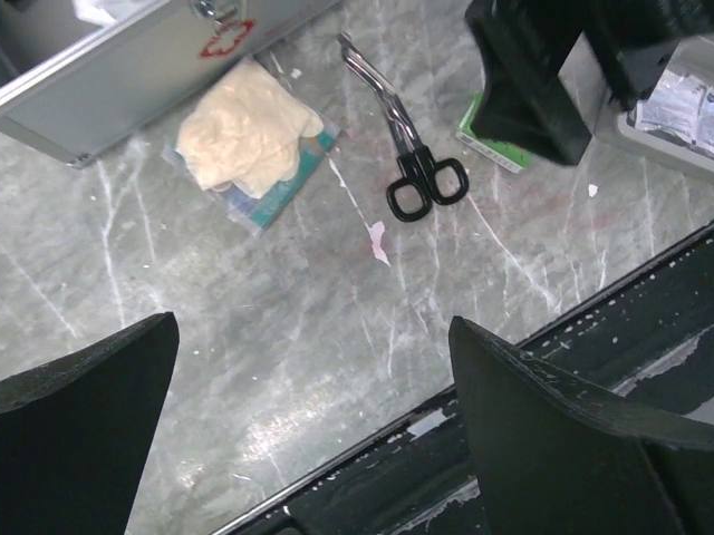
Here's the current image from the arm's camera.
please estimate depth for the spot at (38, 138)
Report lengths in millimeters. About 246 mm.
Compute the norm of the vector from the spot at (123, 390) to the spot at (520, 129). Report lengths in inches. About 9.6 in.
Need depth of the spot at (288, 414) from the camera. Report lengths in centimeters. About 34.3 cm.
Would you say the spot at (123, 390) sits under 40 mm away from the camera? Nope.
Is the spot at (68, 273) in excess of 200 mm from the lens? Yep.
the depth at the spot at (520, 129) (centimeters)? About 27.4 cm.
